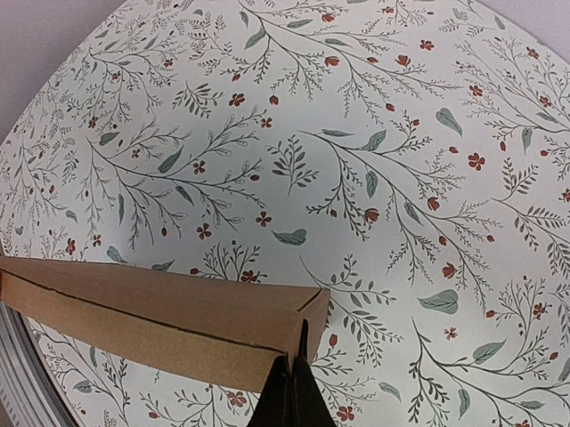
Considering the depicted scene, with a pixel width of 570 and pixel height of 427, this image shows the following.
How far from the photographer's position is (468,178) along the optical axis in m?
0.227

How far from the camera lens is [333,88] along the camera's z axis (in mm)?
274

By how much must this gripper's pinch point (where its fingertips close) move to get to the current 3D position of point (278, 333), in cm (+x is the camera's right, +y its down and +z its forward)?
(-0.4, -1.3, 0.1)

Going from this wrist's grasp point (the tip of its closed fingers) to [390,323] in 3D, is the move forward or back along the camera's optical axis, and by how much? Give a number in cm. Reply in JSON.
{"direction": "forward", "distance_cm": 11.8}

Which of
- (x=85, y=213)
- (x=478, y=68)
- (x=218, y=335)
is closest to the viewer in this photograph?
(x=218, y=335)

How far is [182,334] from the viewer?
0.306 ft

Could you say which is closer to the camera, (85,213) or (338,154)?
(338,154)

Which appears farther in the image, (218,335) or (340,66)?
(340,66)

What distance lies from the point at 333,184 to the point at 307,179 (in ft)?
0.073

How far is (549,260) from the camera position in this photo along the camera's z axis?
19.3cm

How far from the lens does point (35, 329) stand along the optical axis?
27.0 centimetres

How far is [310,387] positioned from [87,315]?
92mm

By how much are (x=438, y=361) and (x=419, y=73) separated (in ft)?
0.862

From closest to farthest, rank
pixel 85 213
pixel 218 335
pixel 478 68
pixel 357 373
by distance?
1. pixel 218 335
2. pixel 357 373
3. pixel 478 68
4. pixel 85 213

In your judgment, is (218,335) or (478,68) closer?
(218,335)

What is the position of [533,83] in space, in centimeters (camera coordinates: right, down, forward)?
(27.0, -14.1, 23.6)

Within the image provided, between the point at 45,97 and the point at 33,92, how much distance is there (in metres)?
0.069

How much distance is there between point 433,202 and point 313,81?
161 millimetres

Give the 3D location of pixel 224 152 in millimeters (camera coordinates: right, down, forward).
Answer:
(-57, -55, 276)

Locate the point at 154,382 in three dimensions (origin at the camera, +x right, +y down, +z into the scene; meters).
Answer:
(-0.120, 0.157, 0.230)

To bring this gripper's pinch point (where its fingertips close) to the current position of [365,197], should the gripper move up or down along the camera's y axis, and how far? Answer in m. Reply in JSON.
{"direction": "up", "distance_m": 0.065}

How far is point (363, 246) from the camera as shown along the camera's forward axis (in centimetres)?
23.0

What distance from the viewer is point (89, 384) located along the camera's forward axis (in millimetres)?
239

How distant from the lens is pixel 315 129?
0.265 meters

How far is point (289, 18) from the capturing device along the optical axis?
1.029 ft

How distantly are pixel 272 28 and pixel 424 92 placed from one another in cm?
18.8

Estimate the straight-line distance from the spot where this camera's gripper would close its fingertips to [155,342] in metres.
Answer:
0.050
